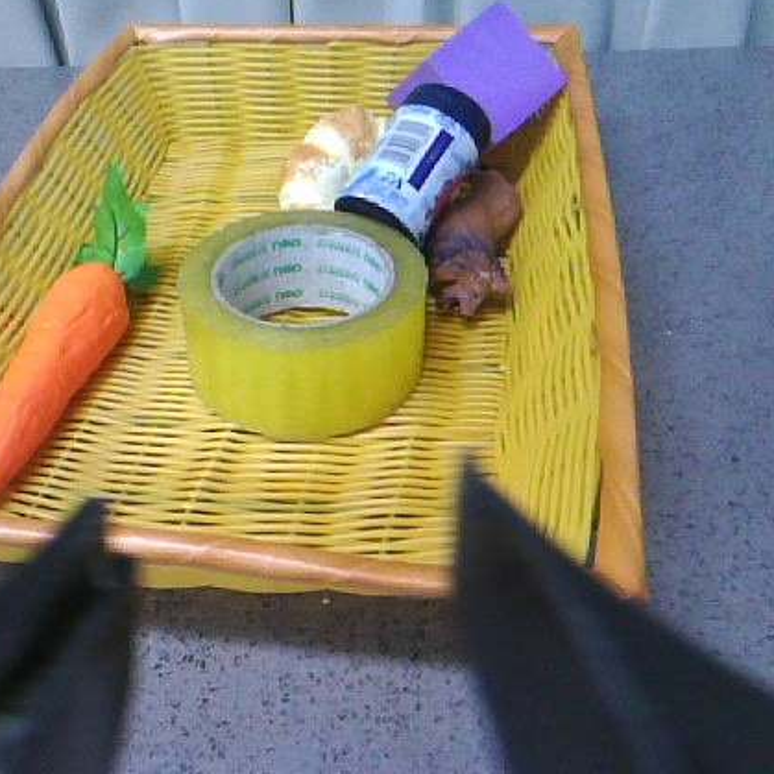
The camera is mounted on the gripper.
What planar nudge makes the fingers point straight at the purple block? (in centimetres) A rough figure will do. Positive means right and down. [11, -2]
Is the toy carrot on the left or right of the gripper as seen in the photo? left
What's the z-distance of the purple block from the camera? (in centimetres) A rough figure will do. 49
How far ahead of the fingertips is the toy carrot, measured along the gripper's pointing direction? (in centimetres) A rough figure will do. 28
